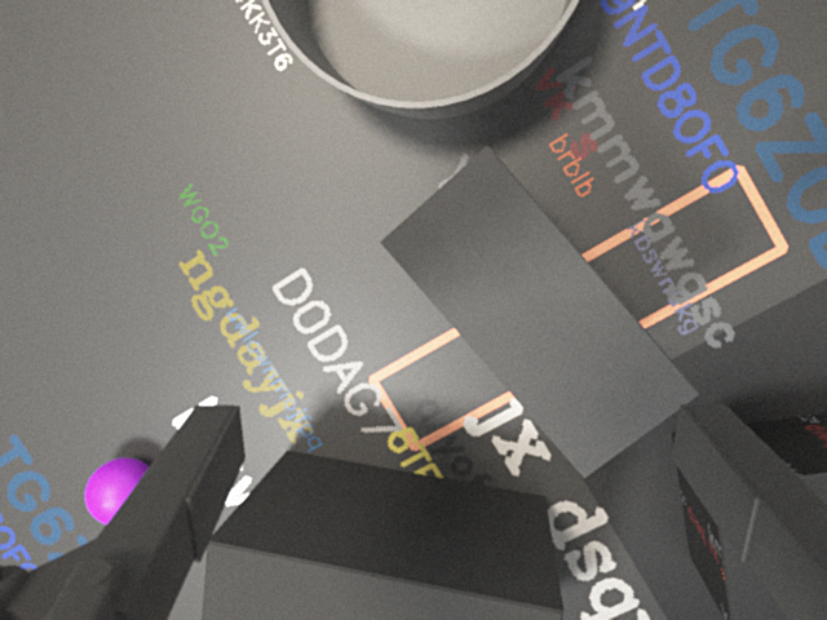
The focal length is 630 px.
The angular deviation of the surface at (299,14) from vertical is 5°.
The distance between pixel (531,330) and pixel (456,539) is 0.094 metres.
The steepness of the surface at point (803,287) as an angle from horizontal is 0°.
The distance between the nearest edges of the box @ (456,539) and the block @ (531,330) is 0.046 metres.
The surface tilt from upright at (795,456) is 0°.
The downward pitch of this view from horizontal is 78°.
